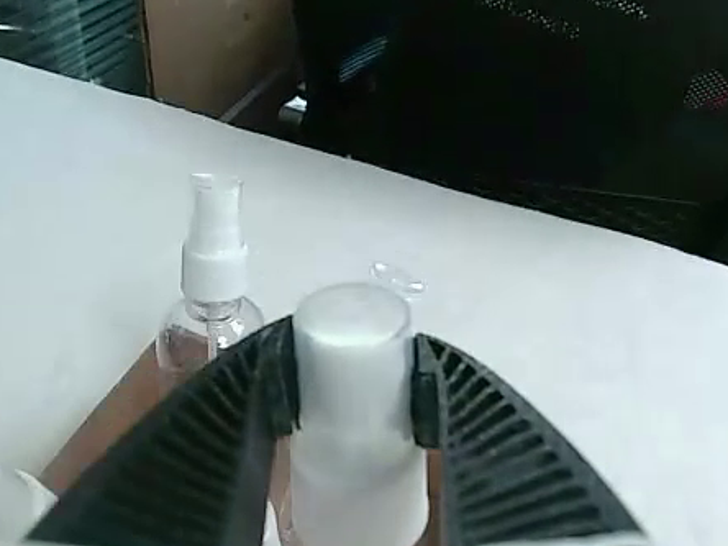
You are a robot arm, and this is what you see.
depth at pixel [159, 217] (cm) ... 46.3
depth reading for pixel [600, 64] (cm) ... 51.7
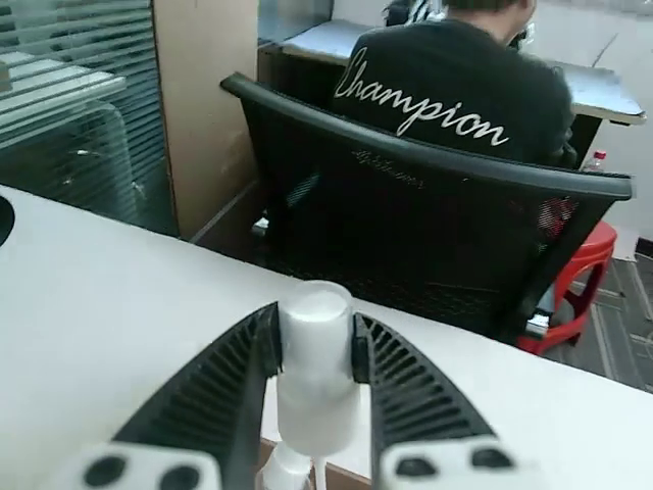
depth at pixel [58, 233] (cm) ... 58.0
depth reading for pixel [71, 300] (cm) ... 49.3
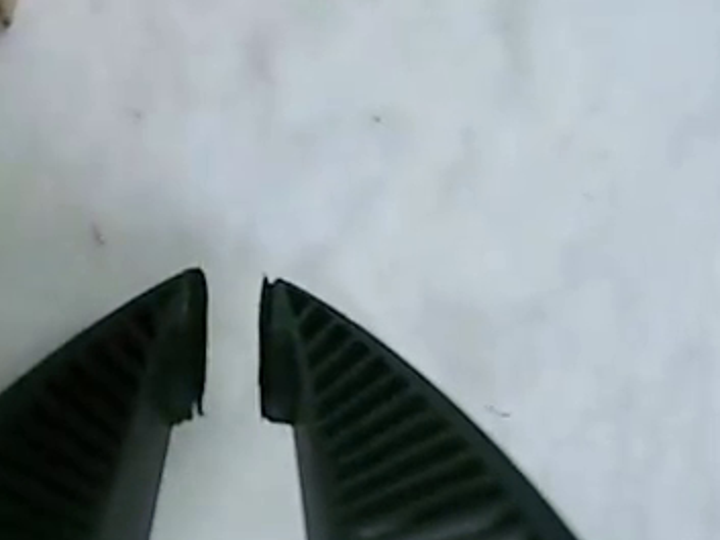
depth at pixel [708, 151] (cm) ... 16.5
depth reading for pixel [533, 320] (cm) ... 15.8
